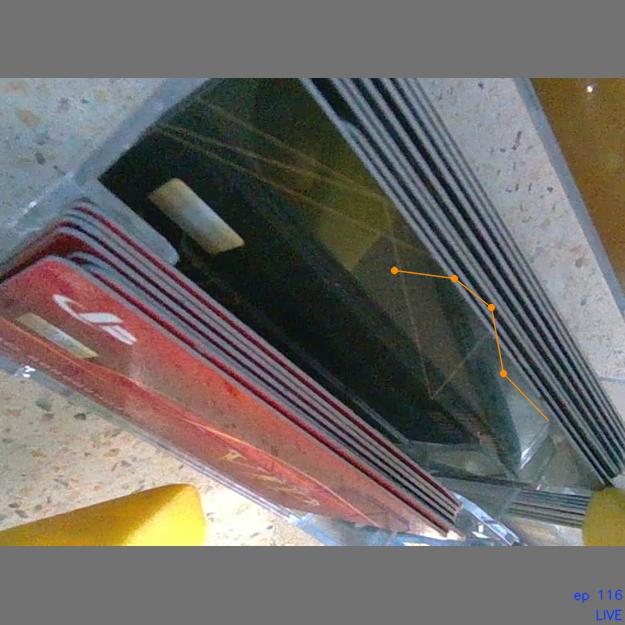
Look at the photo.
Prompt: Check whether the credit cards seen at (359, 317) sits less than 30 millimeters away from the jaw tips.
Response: No.

